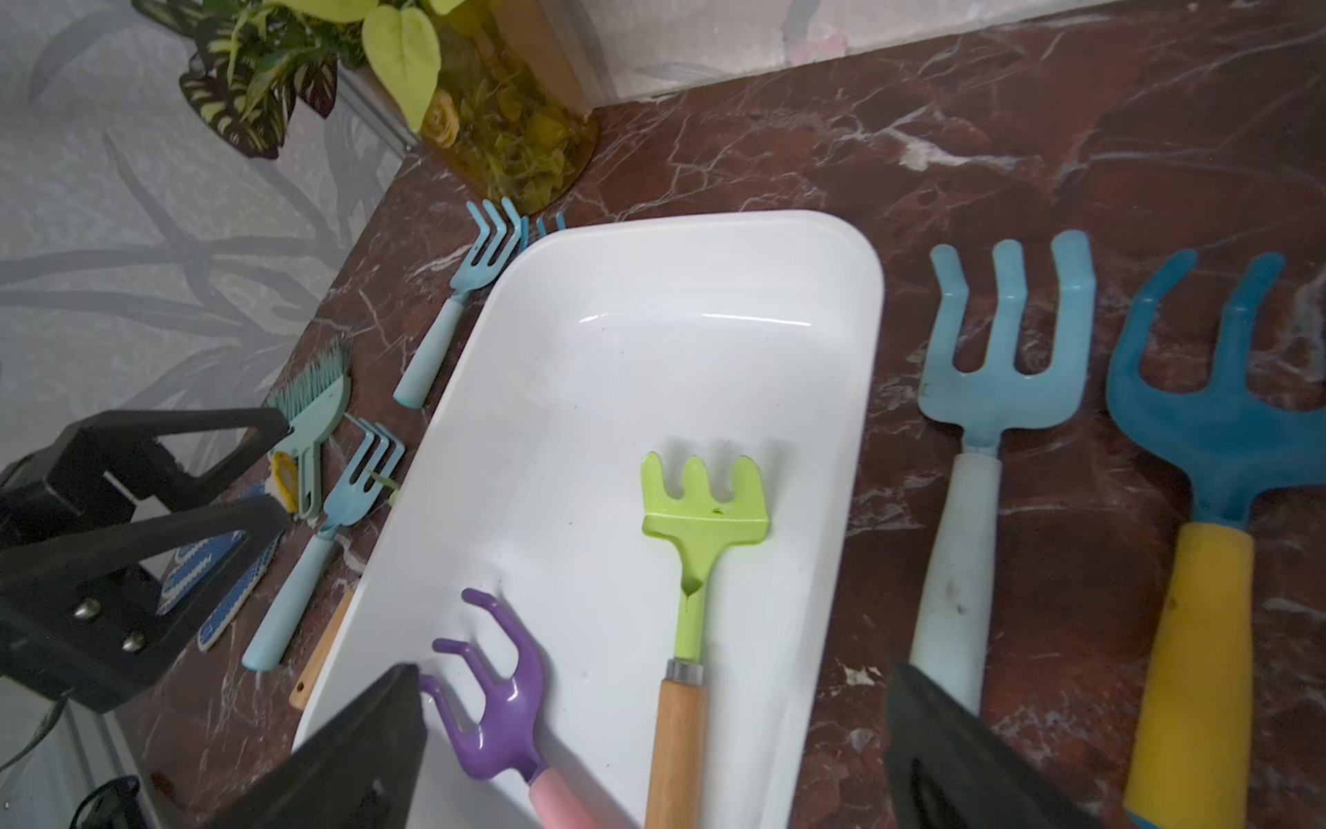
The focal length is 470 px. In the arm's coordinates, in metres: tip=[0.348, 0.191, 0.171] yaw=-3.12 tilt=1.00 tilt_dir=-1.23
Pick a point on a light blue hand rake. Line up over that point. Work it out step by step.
Light blue hand rake: at (996, 398)
Where the gripper would land: (792, 677)
Offset right in the picture ≈ 0.110 m
Offset up in the picture ≈ 0.112 m
Picture right, in the arm's axes = (cos(yaw), sin(yaw)) = (cos(-3.12), sin(-3.12)) = (-1.000, -0.022)
Picture up, in the arm's axes = (-sin(yaw), cos(yaw)) = (0.022, -1.000)
Move = offset right · picture right + offset up · picture up = 0.110 · (-1.000, -0.022) + 0.112 · (0.022, -1.000) = (-0.108, -0.114) m
Goal = tip + move = (0.348, 0.191) + (-0.108, -0.114) = (0.240, 0.077) m
Distance to move = √((-0.108)² + (-0.114)²) = 0.157 m
Lined up before moving (within 0.02 m)? 0.157 ≥ 0.02, so no
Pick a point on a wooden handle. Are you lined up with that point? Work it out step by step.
Wooden handle: at (679, 732)
Where the gripper would land: (792, 677)
Offset right in the picture ≈ -0.050 m
Offset up in the picture ≈ -0.022 m
Picture right, in the arm's axes = (cos(yaw), sin(yaw)) = (cos(-3.12), sin(-3.12)) = (-1.000, -0.022)
Picture up, in the arm's axes = (-sin(yaw), cos(yaw)) = (0.022, -1.000)
Move = offset right · picture right + offset up · picture up = -0.050 · (-1.000, -0.022) + (-0.022) · (0.022, -1.000) = (0.050, 0.023) m
Goal = tip + move = (0.348, 0.191) + (0.050, 0.023) = (0.398, 0.214) m
Distance to move = √(0.050² + 0.023²) = 0.055 m
Lined up (within 0.02 m)? 0.055 ≥ 0.02, so no
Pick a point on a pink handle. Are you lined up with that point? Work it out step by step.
Pink handle: at (550, 784)
Where the gripper would land: (792, 677)
Offset right in the picture ≈ -0.122 m
Offset up in the picture ≈ -0.046 m
Picture right, in the arm's axes = (cos(yaw), sin(yaw)) = (cos(-3.12), sin(-3.12)) = (-1.000, -0.022)
Picture up, in the arm's axes = (-sin(yaw), cos(yaw)) = (0.022, -1.000)
Move = offset right · picture right + offset up · picture up = -0.122 · (-1.000, -0.022) + (-0.046) · (0.022, -1.000) = (0.121, 0.049) m
Goal = tip + move = (0.348, 0.191) + (0.121, 0.049) = (0.469, 0.240) m
Distance to move = √(0.121² + 0.049²) = 0.131 m
Lined up (within 0.02 m)? 0.131 ≥ 0.02, so no
